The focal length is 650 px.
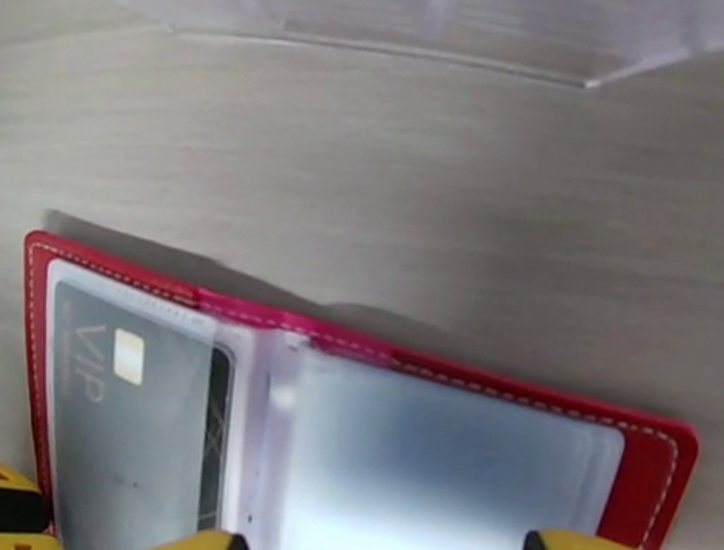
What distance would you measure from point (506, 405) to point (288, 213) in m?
0.055

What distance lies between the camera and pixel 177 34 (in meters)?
0.131

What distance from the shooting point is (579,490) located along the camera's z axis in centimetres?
10.7

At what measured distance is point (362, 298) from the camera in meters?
0.122

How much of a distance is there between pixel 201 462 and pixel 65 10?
11.7 centimetres

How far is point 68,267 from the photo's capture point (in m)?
0.144

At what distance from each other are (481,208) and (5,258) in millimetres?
134

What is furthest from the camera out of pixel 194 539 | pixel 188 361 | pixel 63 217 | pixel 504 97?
pixel 63 217

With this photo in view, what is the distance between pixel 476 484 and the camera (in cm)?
11.5

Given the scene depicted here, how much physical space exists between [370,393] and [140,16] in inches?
3.79

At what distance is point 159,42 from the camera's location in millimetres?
133

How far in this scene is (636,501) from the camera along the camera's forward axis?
104mm

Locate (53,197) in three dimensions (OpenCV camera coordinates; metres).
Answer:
(-0.080, -0.019, 0.153)

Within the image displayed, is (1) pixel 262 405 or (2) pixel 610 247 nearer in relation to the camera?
(2) pixel 610 247

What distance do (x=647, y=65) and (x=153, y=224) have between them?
0.348ft

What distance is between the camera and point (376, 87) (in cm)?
11.5

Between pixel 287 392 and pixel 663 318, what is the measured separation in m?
0.073

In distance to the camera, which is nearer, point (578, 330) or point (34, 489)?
point (578, 330)

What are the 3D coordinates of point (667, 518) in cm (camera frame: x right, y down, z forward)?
(5.5, 4.5, 10.2)

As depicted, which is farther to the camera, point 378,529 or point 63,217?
point 63,217

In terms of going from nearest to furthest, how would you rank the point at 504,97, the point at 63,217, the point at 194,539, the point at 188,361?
1. the point at 194,539
2. the point at 504,97
3. the point at 188,361
4. the point at 63,217

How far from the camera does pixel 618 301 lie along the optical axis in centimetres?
10.4

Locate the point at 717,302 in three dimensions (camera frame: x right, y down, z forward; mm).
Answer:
(59, 5, 97)
